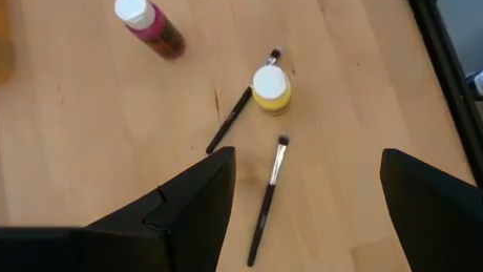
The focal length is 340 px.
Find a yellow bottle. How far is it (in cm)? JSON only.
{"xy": [271, 88], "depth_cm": 26.3}
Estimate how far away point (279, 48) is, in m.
0.372
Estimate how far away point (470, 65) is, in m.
1.201
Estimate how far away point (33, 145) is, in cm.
36.2
